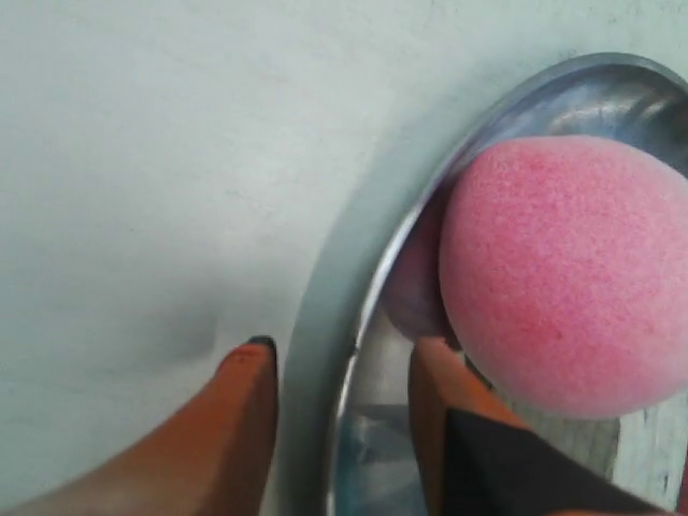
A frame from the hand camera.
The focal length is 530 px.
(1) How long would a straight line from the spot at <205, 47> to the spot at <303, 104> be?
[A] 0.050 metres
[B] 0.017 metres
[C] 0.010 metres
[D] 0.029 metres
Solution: [D] 0.029 metres
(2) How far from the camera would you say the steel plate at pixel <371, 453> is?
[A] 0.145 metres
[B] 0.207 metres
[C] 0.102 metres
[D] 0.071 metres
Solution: [A] 0.145 metres
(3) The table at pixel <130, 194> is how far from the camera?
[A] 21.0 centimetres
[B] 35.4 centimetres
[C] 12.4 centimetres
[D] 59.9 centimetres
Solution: [C] 12.4 centimetres
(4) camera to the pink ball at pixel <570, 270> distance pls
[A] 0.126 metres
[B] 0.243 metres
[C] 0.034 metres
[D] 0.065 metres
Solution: [A] 0.126 metres
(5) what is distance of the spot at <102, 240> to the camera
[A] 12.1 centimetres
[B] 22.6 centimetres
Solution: [A] 12.1 centimetres
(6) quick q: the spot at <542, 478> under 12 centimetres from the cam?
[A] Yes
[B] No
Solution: [A] Yes
